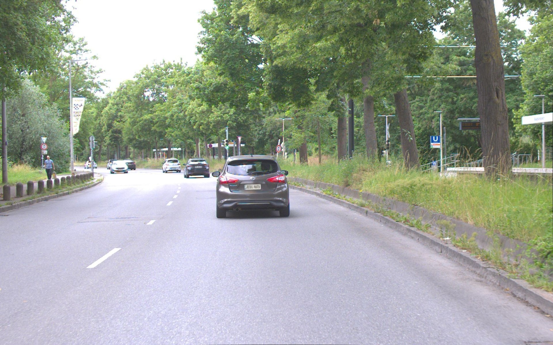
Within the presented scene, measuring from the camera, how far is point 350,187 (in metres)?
32.2

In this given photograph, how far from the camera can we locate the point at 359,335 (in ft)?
27.8

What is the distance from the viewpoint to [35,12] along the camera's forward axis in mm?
33047

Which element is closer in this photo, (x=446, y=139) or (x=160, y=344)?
(x=160, y=344)

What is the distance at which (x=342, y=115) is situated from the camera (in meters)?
45.7

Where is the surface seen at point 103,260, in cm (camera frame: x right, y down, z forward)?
(-254, 135, 1465)

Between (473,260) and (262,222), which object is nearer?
(473,260)

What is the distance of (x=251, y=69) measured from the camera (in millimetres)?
58236

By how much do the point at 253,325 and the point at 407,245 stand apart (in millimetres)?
8242

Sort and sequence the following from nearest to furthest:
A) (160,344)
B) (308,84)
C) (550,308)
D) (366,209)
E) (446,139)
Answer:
(160,344) < (550,308) < (366,209) < (308,84) < (446,139)

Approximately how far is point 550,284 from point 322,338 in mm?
3204

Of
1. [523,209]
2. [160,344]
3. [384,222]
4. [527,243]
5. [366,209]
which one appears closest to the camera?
[160,344]

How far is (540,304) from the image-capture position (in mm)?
9841

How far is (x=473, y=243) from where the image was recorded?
13853 mm

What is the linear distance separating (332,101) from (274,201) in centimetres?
3080

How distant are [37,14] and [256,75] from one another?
88.0 ft

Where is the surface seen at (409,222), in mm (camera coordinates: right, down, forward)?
(2653, 1044, 19484)

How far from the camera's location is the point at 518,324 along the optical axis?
9.07m

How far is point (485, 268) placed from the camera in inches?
484

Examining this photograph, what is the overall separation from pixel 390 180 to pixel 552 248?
15350 mm

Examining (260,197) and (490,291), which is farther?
(260,197)

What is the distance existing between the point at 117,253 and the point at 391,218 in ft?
24.9

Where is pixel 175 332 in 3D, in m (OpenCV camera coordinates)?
(-0.86, 1.42, 8.58)
